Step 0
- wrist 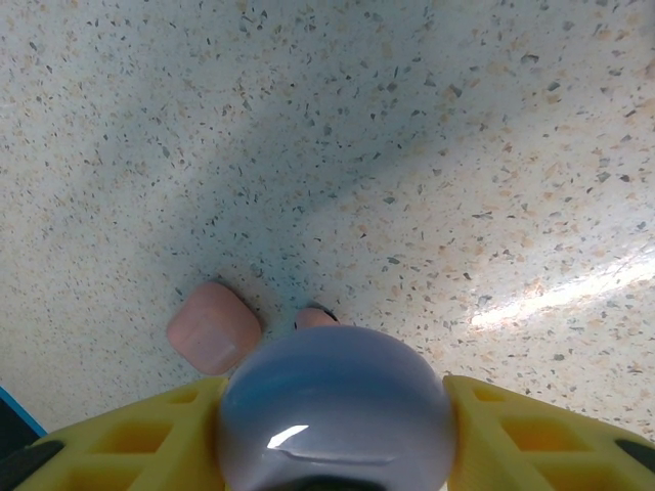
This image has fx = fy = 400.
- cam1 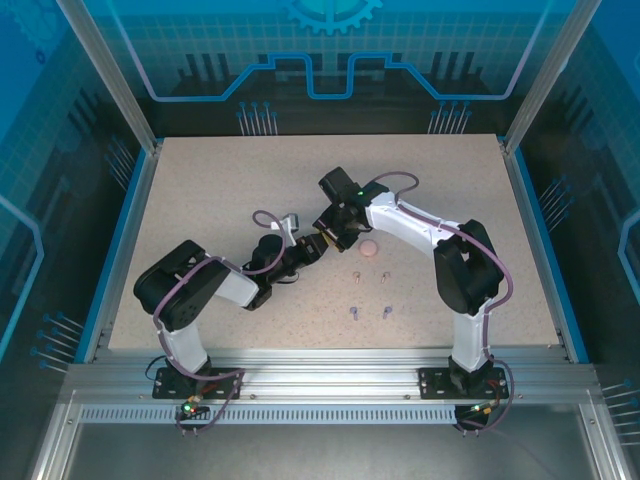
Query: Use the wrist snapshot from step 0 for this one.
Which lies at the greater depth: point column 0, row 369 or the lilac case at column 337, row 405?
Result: point column 0, row 369
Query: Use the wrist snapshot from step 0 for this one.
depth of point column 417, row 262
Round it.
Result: 16 cm
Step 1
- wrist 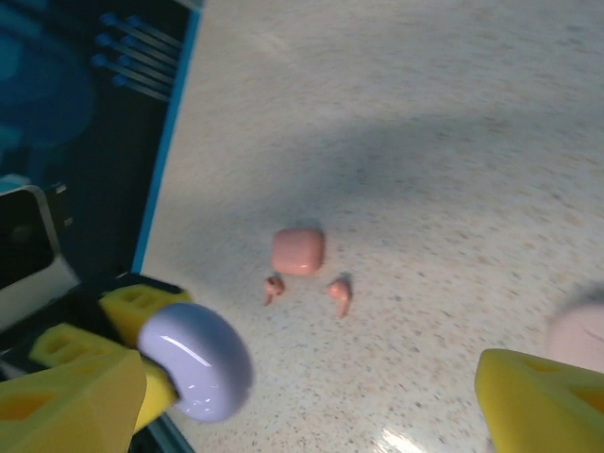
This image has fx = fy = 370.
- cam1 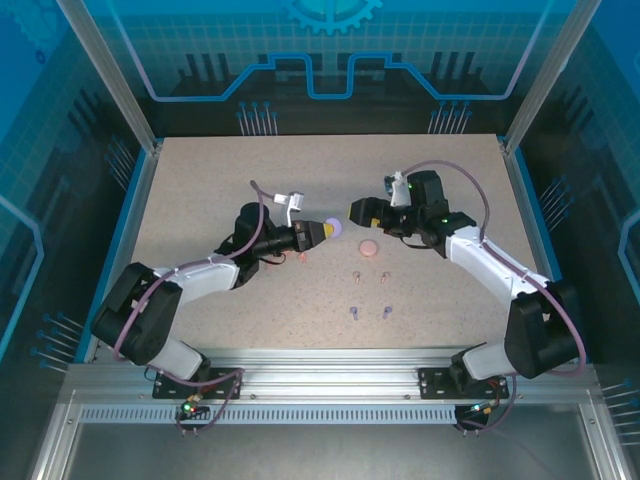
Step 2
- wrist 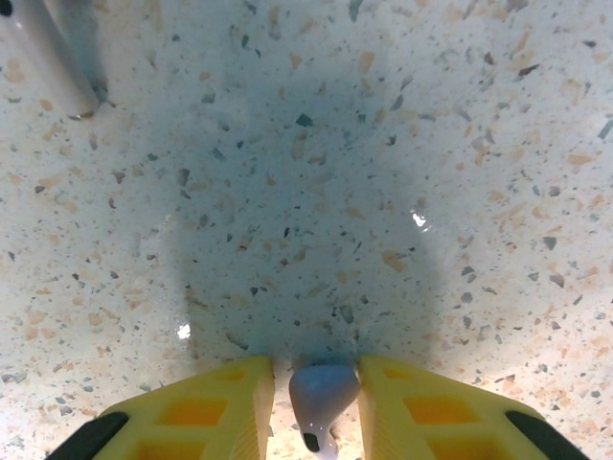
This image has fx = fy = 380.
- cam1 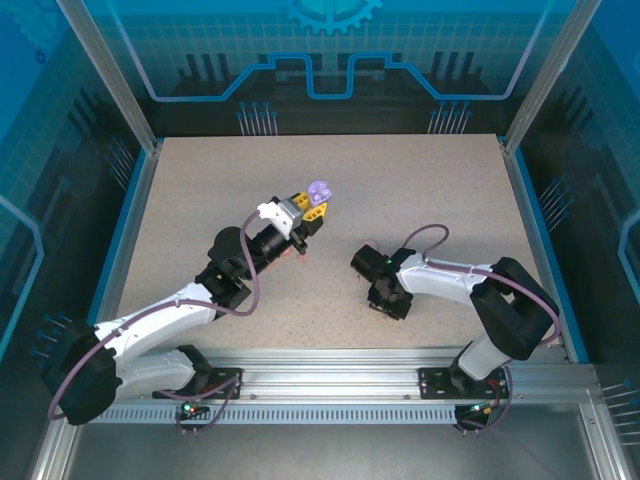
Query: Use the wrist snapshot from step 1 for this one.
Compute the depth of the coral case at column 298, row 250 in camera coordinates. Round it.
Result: 34 cm
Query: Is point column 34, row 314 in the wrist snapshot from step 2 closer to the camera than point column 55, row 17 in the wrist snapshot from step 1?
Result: yes
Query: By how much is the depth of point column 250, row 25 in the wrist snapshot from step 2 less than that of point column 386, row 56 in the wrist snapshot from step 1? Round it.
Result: 27 cm
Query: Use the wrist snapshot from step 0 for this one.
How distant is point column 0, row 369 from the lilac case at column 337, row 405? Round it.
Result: 53 cm
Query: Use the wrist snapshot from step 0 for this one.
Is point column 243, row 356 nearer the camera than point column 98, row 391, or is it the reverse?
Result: point column 243, row 356
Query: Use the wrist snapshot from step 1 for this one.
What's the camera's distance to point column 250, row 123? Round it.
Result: 48 cm
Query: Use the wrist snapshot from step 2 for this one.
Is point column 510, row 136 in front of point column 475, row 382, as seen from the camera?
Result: yes
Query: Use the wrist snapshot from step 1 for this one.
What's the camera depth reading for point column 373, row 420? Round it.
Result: 28 cm
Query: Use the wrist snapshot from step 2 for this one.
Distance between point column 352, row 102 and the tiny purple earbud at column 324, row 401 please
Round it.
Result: 6 cm
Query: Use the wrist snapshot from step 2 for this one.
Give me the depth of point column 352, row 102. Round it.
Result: 7 cm
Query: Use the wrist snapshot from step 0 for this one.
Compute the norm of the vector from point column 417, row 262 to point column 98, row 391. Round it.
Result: 33 cm
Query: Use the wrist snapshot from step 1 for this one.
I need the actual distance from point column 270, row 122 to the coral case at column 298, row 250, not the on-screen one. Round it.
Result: 19 cm
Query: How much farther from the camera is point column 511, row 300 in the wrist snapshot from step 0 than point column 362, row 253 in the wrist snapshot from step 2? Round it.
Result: 7 cm
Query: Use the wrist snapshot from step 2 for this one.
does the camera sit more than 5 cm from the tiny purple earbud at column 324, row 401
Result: yes
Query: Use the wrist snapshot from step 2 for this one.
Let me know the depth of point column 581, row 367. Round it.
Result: 9 cm
